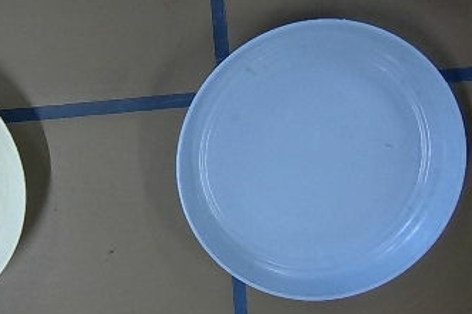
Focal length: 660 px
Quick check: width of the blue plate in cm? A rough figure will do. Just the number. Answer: 20
